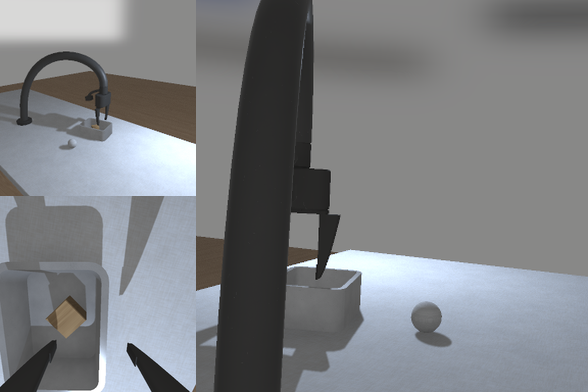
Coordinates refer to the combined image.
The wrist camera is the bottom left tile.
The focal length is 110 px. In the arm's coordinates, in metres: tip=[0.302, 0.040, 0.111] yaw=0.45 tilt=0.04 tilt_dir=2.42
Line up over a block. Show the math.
Block: pixel (67, 316)
Where the gripper would land: (90, 327)
Error right in the picture ≈ -0.030 m
Error up in the picture ≈ 0.028 m
Picture right, in the arm's axes = (cos(yaw), sin(yaw)) = (cos(0.45), sin(0.45)) = (0.900, 0.435)
Picture up, in the arm's axes = (-sin(yaw), cos(yaw)) = (-0.435, 0.900)
Move = error right × picture right + error up × picture up = -0.030 × (0.900, 0.435) + 0.028 × (-0.435, 0.900) = (-0.039, 0.012) m
Goal = tip + move = (0.302, 0.040) + (-0.039, 0.012) = (0.263, 0.052) m
Length of the move = √((-0.039)² + 0.012²) = 0.041 m
Lined up already (within 0.02 m)? 0.041 ≥ 0.02, so no
